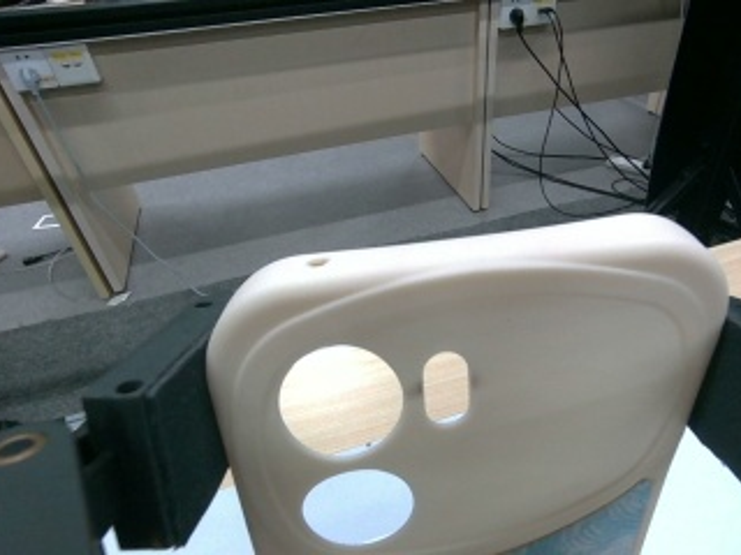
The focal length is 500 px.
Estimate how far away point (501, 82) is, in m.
1.528
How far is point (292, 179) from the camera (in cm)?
206.0
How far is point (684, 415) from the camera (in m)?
0.089
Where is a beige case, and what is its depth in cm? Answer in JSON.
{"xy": [575, 308], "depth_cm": 7.6}
